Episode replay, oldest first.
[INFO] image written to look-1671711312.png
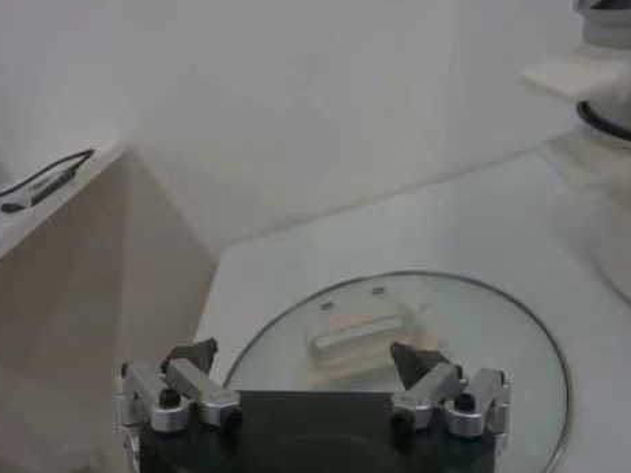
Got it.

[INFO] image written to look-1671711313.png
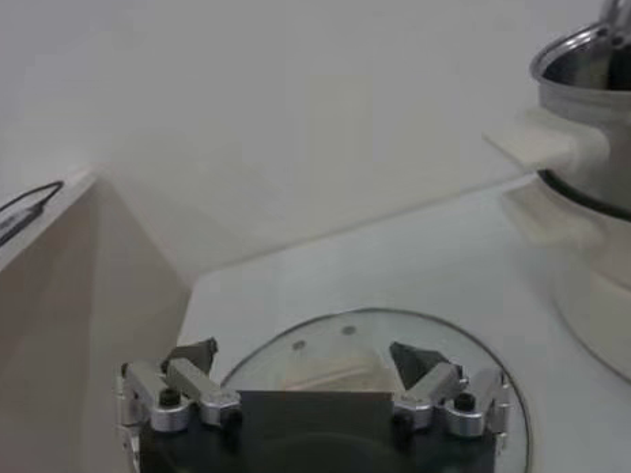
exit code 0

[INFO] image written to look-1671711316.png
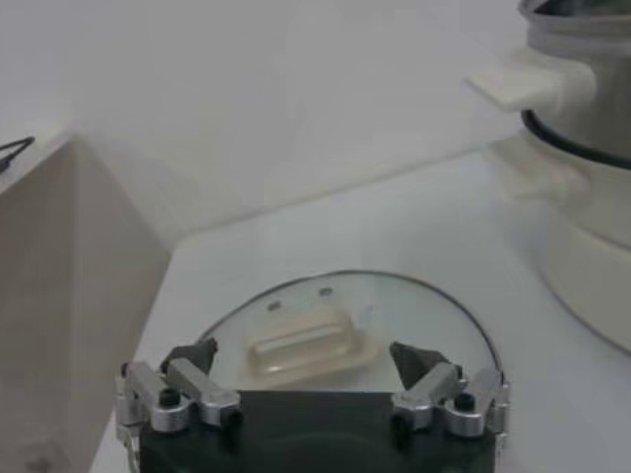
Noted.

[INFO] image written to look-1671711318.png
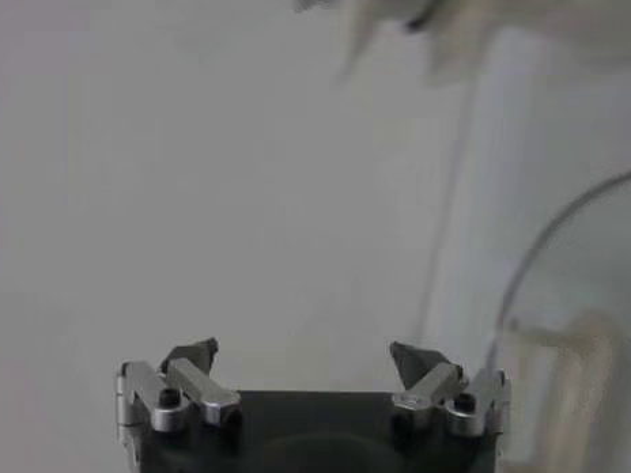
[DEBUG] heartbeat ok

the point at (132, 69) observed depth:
0.53 metres
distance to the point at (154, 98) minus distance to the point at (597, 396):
0.30 metres
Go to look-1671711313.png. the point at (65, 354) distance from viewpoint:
0.77 metres
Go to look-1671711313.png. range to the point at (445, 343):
0.43 metres
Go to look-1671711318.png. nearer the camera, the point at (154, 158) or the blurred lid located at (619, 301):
The blurred lid located at (619, 301)
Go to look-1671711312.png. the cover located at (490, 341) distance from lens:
0.38 metres
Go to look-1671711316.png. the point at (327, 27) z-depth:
0.55 metres
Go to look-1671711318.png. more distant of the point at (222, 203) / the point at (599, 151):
The point at (222, 203)
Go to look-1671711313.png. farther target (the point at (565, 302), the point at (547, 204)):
The point at (565, 302)
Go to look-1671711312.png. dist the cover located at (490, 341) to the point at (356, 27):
0.41 metres
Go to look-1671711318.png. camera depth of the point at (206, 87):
0.54 metres
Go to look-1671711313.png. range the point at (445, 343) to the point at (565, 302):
0.11 metres
